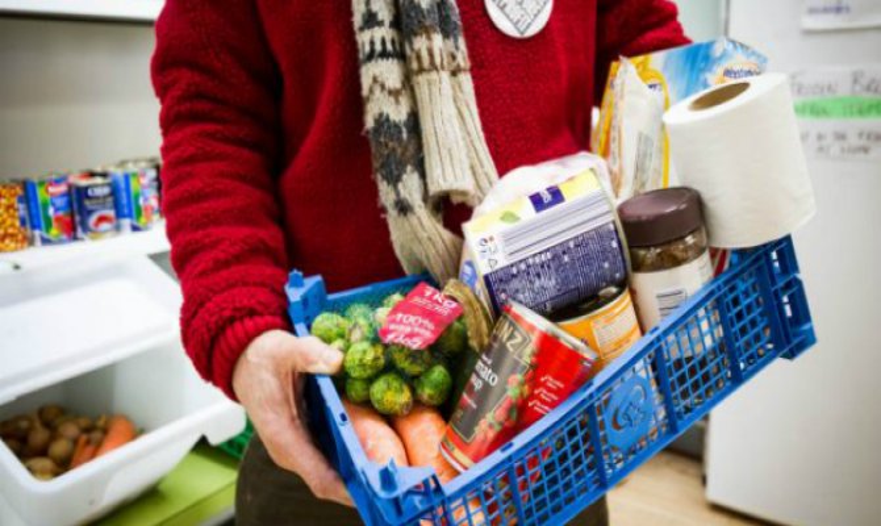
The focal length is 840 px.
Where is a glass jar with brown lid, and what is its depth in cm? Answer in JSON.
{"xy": [666, 250], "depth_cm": 60.5}
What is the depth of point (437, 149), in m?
0.70
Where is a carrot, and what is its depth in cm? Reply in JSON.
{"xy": [425, 439], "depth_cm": 61.3}
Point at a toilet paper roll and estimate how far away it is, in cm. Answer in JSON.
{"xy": [743, 159], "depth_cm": 59.4}
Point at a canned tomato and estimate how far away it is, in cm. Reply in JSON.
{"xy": [514, 384], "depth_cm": 56.3}
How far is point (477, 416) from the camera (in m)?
0.57
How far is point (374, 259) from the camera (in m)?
0.78
